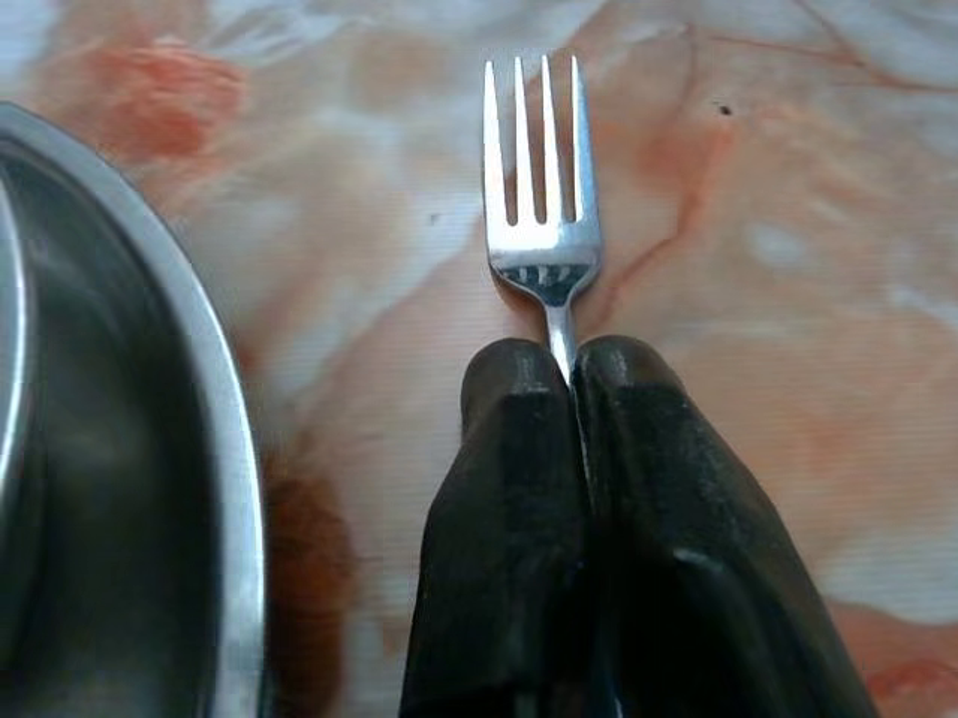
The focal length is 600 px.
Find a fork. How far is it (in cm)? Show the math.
Position in the image: (550, 258)
Endpoints: (485, 225), (598, 214)
Size in pixels = √((598 - 485)² + (225 - 214)²) = 114 px
Real size ≈ 2.4 cm
Depth = focal length × real size / size in pixels = 600 × 2.4 / 114 = 12.6 cm
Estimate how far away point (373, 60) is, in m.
0.146
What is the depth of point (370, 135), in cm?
13.6
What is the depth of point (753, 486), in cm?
6.6
